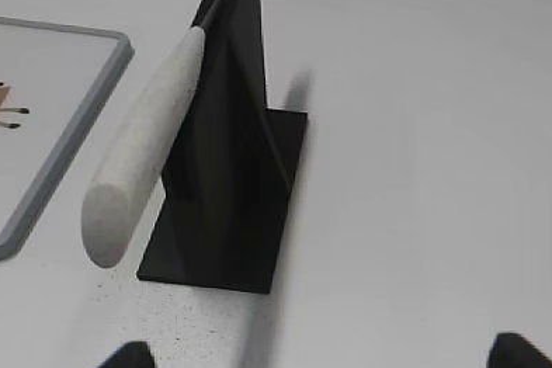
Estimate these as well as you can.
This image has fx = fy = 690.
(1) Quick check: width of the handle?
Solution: 0.020 m
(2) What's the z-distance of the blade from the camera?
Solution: 0.357 m
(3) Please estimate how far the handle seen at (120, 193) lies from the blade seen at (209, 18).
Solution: 0.148 m
